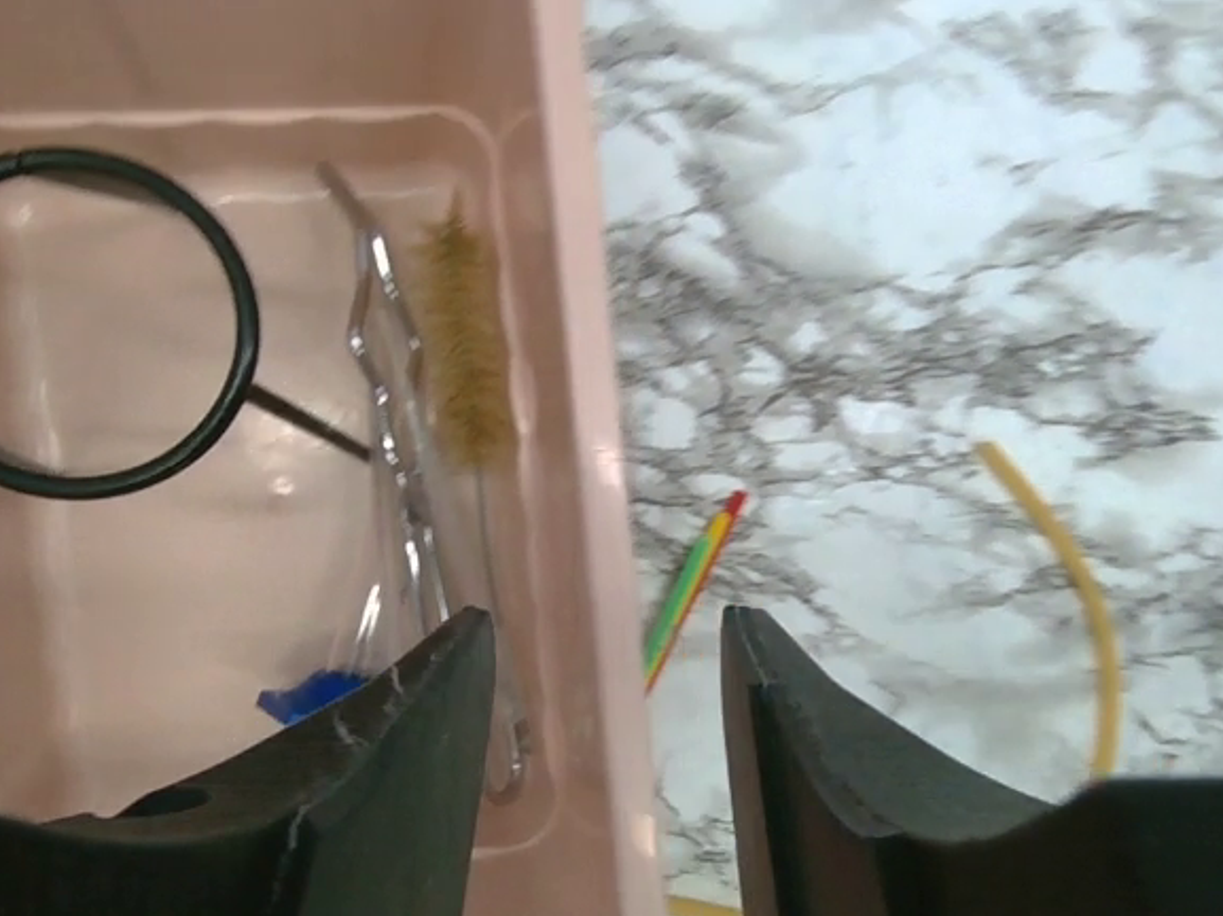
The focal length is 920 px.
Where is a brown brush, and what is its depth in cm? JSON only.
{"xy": [467, 353], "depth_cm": 31.6}
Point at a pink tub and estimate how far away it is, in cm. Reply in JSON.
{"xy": [588, 310], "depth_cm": 21.6}
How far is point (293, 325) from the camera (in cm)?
33.7
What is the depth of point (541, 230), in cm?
23.6
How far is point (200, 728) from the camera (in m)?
0.34
